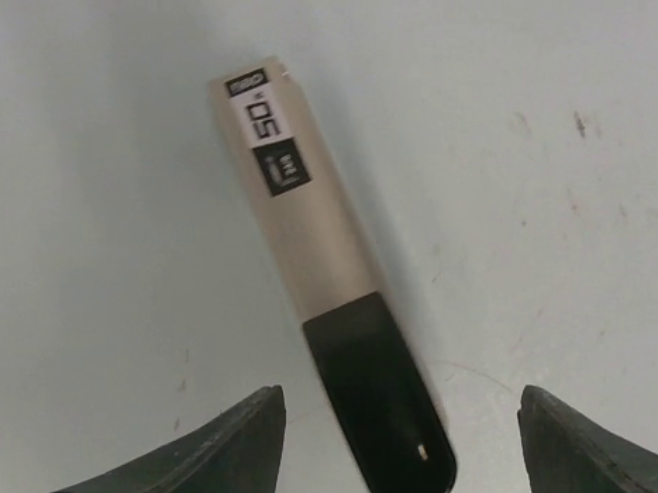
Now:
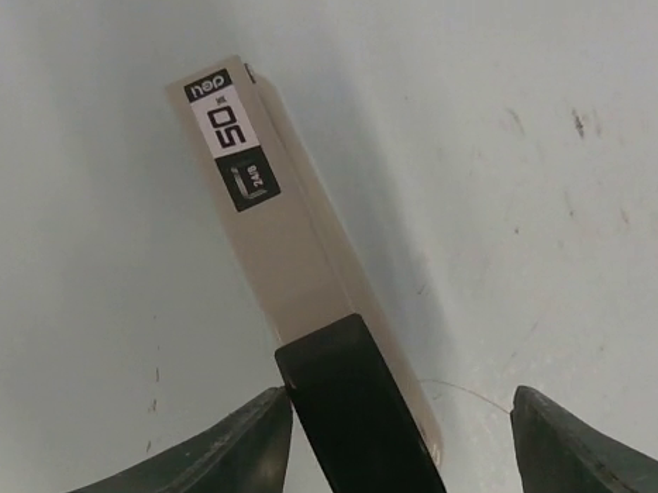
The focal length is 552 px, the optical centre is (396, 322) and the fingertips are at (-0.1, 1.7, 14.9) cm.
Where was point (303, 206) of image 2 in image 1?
[332, 192]
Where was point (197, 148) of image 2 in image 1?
[235, 139]
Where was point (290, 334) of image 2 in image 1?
[317, 308]
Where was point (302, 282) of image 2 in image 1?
[328, 261]
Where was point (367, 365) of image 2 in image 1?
[385, 341]
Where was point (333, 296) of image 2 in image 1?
[357, 275]
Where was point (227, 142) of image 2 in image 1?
[263, 134]
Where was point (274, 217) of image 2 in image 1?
[304, 202]
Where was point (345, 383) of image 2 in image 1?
[367, 355]
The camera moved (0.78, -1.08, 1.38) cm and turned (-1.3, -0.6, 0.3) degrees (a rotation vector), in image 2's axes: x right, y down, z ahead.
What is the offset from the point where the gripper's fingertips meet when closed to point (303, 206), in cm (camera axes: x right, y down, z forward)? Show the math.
Same point in image 1: (332, 192)
Lens distortion: small
Corrected for the turn = (332, 192) rotated by (1.3, 0.6, -0.3) degrees = (337, 179)
Shift in x = 337 − 303 = 34 px
Pixels from centre = 337 − 396 = -59 px
Depth = (focal length × move right − pixels from centre × move ahead) / shift = (552 × 0.78 − (-59) × 1.38) / 34 = (430.56 − (-81.42)) / 34 = 511.98 / 34 = 15.1 cm
Right of the camera = (x − centre x) × depth / focal length = (303 − 396) × 15.1 / 552 = -2.5 cm
Down from the camera = (y − centre y) × depth / focal length = (206 − 322) × 15.1 / 552 = -3.2 cm
Offset = (right, down, depth) − fingertips = (-2.5, -3.2, 15.1) − (-0.1, 1.7, 14.9) = (-2.4, -4.9, 0.2) cm
Would the fingertips close on that exact spot? no
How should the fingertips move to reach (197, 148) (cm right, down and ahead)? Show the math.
Same point in image 1: (235, 139)
Lens distortion: small
Corrected for the turn = (235, 139) rotated by (1.3, 0.6, -0.3) degrees = (239, 126)
Shift in x = 239 − 197 = 42 px
Pixels from centre = 239 − 396 = -157 px
Depth = (focal length × move right − pixels from centre × move ahead) / shift = (552 × 0.78 − (-157) × 1.38) / 42 = (430.56 − (-216.66)) / 42 = 647.22 / 42 = 15.4 cm
Right of the camera = (x − centre x) × depth / focal length = (197 − 396) × 15.4 / 552 = -5.6 cm
Down from the camera = (y − centre y) × depth / focal length = (148 − 322) × 15.4 / 552 = -4.9 cm
Offset = (right, down, depth) − fingertips = (-5.6, -4.9, 15.4) − (-0.1, 1.7, 14.9) = (-5.5, -6.6, 0.5) cm
Would the fingertips close on that exact spot? no
